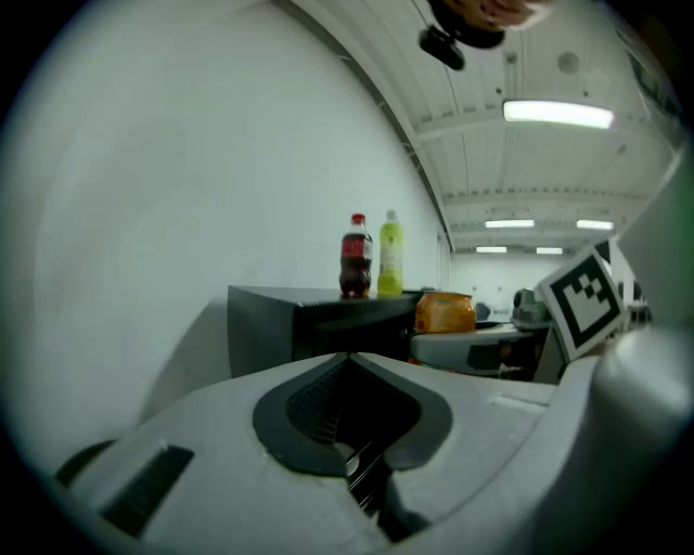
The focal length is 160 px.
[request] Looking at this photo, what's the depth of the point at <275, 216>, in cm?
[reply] ~49.8 centimetres.
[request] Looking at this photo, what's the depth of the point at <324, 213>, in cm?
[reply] ~67.4 centimetres.
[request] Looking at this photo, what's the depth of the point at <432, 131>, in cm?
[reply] ~129.0 centimetres.
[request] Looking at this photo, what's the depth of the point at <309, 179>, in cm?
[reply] ~59.8 centimetres.
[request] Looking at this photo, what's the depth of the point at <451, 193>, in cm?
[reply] ~268.9 centimetres.
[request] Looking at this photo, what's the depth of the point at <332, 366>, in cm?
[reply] ~9.3 centimetres.
